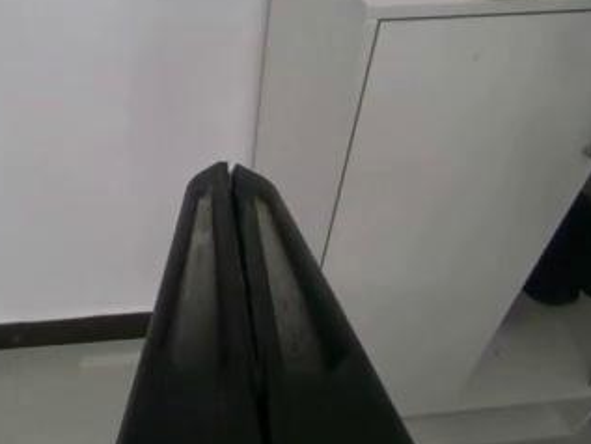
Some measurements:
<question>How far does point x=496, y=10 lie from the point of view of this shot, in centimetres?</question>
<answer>approximately 43.5 cm</answer>
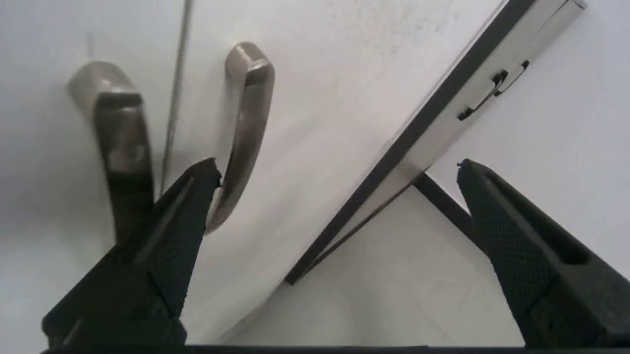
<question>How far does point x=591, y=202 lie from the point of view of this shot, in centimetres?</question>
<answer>approximately 86.1 cm</answer>
